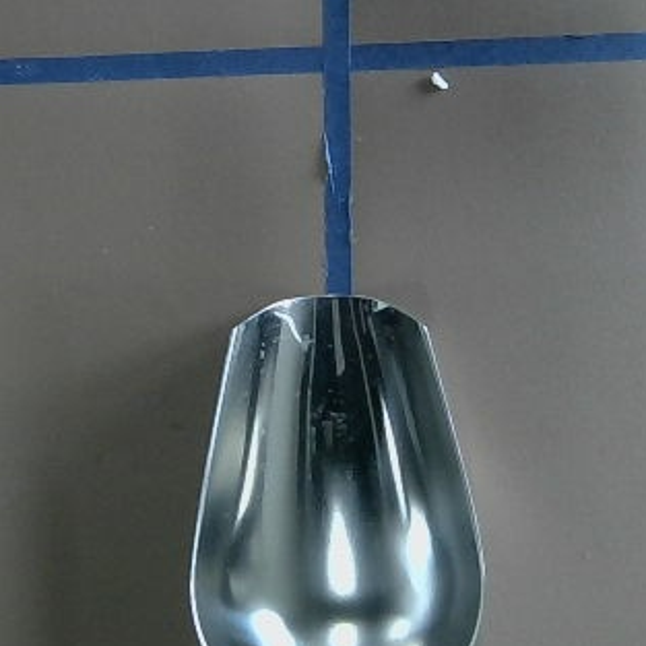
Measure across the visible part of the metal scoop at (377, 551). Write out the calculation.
Real size: about 9.8 cm
Edges: (192, 551), (481, 551)
Size in the image = 481 - 192 = 289 px
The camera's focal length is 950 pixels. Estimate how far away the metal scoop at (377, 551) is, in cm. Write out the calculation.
Depth = focal length * real size / size in the image = 950 * 9.8 / 289 = 32.2 cm
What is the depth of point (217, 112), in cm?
36.3
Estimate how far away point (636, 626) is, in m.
0.347
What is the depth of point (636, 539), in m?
0.348
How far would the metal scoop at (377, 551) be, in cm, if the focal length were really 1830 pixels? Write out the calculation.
Depth = focal length * real size / size in the image = 1830 * 9.8 / 289 = 62.1 cm
